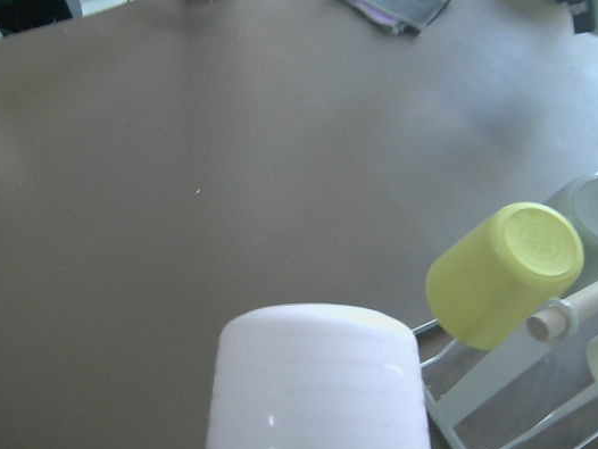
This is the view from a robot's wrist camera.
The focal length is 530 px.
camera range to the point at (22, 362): 39 centimeters
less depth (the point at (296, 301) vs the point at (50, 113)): The point at (296, 301)
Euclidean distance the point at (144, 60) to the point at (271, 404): 55 centimeters
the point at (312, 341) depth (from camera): 13 centimeters
